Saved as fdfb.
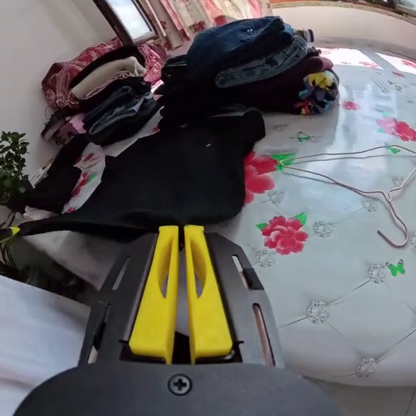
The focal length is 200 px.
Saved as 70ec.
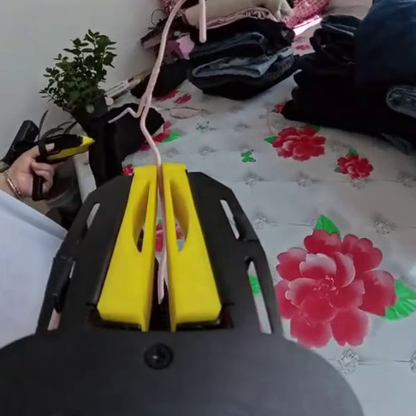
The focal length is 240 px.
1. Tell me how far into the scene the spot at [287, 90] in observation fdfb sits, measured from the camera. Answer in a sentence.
It's 56.2 cm away.
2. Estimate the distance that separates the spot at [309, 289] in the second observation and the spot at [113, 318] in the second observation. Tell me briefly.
About 38.9 cm.
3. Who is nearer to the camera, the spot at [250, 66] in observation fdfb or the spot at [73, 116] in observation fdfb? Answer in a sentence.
The spot at [250, 66] in observation fdfb sits closer.
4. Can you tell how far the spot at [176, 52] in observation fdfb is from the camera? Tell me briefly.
Approximately 168.3 cm.
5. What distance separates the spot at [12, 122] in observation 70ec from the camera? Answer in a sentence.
The spot at [12, 122] in observation 70ec sits about 115.2 cm away.
